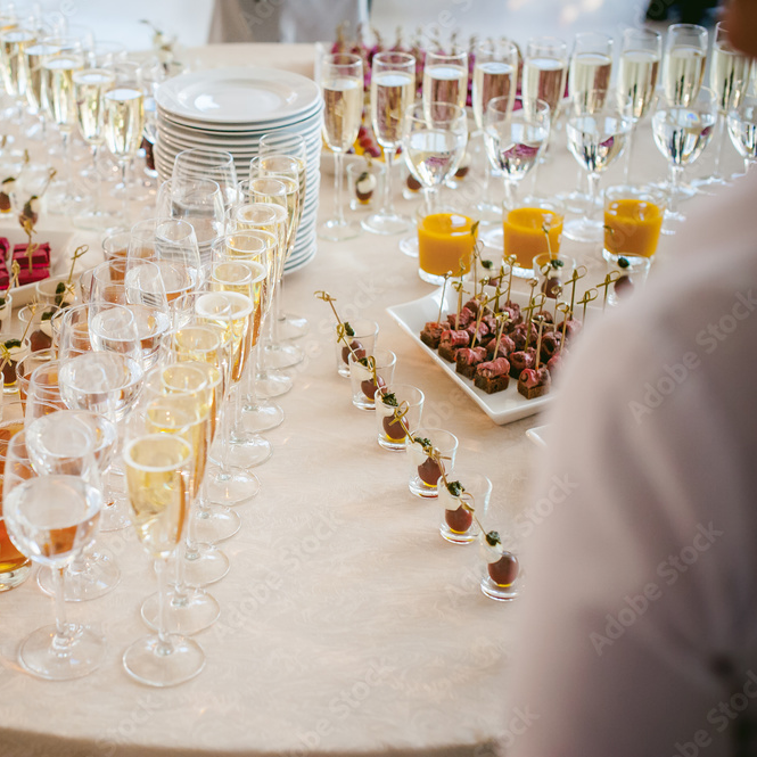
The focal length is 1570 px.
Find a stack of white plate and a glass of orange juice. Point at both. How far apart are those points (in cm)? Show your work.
Stack of white plate: pixel (243, 126), depth ≈ 157.2 cm
Glass of orange juice: pixel (445, 241), depth ≈ 158.0 cm
Offset in the image plane ≈ 23.5 cm
Depth offset = 158.0 - 157.2 = 0.8 cm
Distance = √(offset in the image plane² + depth offset²) = √(23.5² + 0.8²) = 23.5 cm
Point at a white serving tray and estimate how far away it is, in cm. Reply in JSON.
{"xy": [14, 235], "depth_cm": 169.7}
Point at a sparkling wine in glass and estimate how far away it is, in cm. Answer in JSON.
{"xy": [339, 129], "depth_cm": 168.6}
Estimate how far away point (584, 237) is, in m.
1.69
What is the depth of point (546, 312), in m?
1.49
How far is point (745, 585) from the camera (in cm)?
87.1
